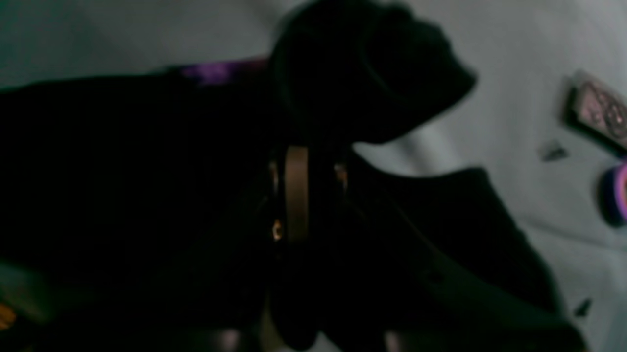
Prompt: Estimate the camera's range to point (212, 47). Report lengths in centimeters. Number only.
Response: 22.3

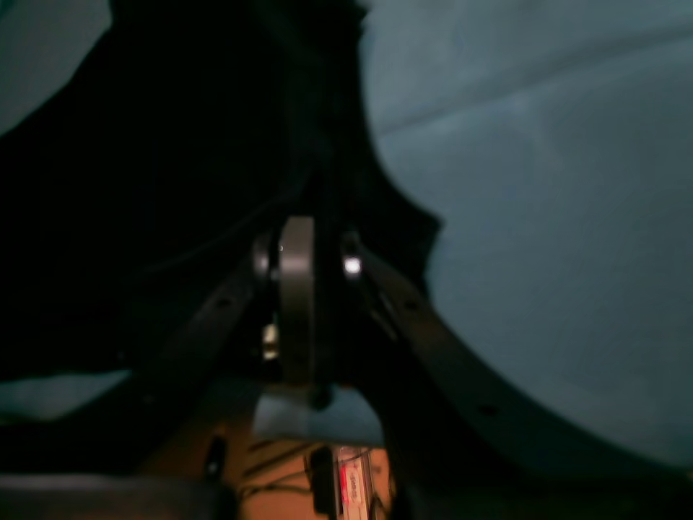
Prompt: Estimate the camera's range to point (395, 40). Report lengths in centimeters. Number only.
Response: 23.6

